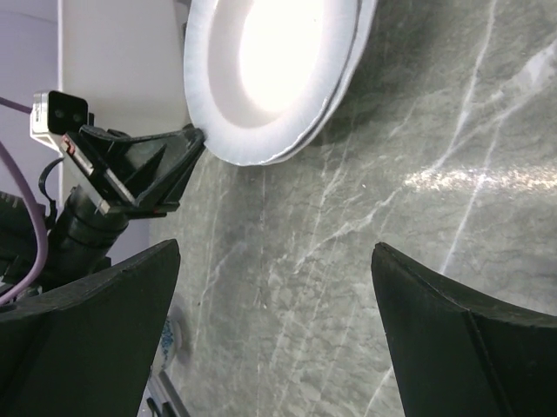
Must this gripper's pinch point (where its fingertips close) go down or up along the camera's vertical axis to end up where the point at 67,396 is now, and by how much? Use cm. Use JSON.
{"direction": "down", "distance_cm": 2.4}

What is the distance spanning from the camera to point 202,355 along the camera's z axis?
19.46 inches

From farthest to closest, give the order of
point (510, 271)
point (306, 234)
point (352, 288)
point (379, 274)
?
1. point (306, 234)
2. point (352, 288)
3. point (510, 271)
4. point (379, 274)

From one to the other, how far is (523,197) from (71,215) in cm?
34.3

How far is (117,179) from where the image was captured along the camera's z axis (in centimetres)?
29.2

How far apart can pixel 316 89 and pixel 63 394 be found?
182mm

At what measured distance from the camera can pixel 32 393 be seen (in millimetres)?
67

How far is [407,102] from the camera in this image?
203mm

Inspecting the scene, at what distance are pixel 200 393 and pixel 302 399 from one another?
27.8 centimetres

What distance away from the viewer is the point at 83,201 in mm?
307

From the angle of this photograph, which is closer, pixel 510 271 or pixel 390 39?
pixel 510 271

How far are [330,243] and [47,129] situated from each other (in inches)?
10.90

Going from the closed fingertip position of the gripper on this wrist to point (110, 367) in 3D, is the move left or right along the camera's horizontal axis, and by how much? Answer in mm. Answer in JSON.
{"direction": "left", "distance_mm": 42}

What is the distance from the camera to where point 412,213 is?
20.1 cm

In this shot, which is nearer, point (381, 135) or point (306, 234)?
point (381, 135)

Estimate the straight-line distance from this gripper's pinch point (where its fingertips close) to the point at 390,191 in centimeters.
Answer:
10.0

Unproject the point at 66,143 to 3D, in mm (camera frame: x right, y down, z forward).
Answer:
(-192, -55, 298)

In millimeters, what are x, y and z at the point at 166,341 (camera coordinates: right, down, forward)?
(-186, 213, 535)

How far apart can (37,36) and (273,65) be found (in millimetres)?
663

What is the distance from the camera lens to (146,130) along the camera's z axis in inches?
18.58

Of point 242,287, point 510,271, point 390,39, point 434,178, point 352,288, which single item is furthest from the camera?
point 242,287

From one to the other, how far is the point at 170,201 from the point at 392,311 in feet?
0.829

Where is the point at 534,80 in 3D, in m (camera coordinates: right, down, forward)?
(0.109, -0.055, 0.148)

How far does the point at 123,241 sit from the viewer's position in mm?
762

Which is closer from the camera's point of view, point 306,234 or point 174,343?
point 306,234

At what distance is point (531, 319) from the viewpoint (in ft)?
0.217

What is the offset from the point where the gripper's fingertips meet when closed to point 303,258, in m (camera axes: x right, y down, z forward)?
(0.021, 0.025, 0.141)
